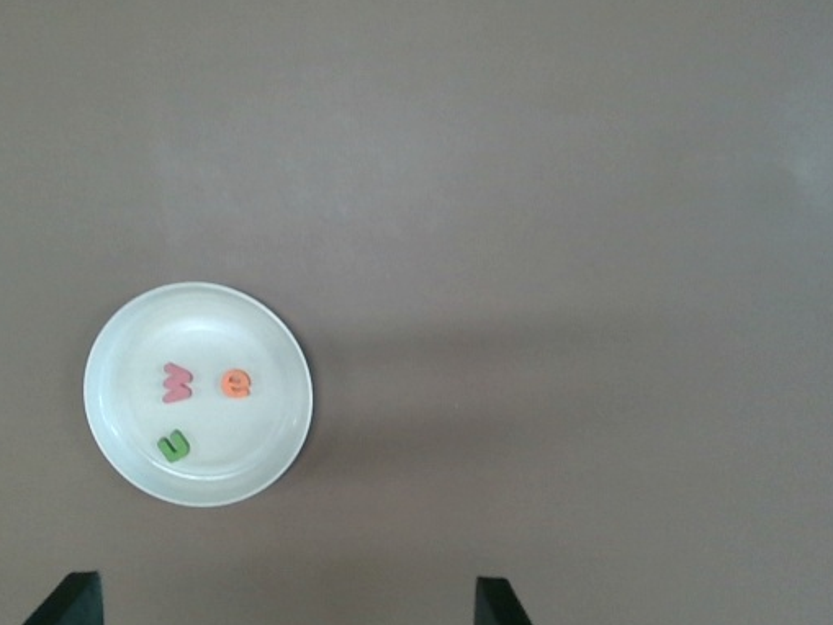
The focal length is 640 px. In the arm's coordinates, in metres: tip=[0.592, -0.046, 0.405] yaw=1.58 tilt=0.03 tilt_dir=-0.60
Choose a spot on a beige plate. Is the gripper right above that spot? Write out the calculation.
Beige plate: at (267, 447)
Where the gripper would land: (328, 360)
Offset right in the image ≈ -0.056 m
Offset up in the image ≈ -0.077 m
Image right, in the arm's axes = (cos(yaw), sin(yaw)) = (cos(1.58), sin(1.58)) = (-0.009, 1.000)
Image up, in the arm's axes = (-sin(yaw), cos(yaw)) = (-1.000, -0.009)
Move = offset right × image right + offset up × image up = -0.056 × (-0.009, 1.000) + (-0.077) × (-1.000, -0.009) = (0.078, -0.055) m
New position = tip + move = (0.592, -0.046) + (0.078, -0.055) = (0.670, -0.101) m
Length of the move = √(0.078² + (-0.055)²) = 0.095 m
Lined up (within 0.02 m)? 0.095 ≥ 0.02, so no
